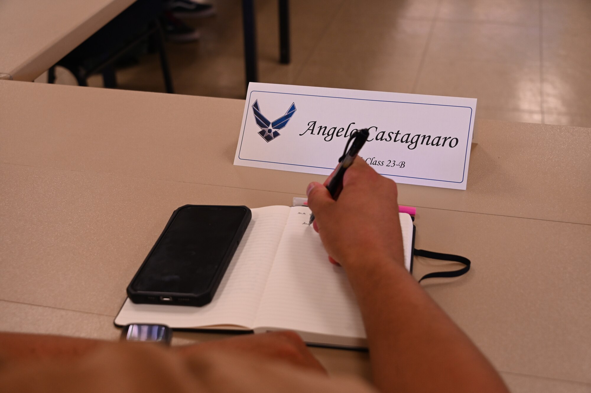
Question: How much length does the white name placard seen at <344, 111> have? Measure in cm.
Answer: ~28.0 cm

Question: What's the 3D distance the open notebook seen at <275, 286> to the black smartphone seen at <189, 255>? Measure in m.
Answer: ~0.098 m

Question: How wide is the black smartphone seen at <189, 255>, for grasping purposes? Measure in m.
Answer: ~0.079 m

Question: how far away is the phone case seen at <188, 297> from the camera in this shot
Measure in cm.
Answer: ~72.1 cm

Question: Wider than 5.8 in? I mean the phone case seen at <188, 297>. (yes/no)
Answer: no

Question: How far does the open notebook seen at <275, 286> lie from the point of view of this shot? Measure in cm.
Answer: ~73.9 cm

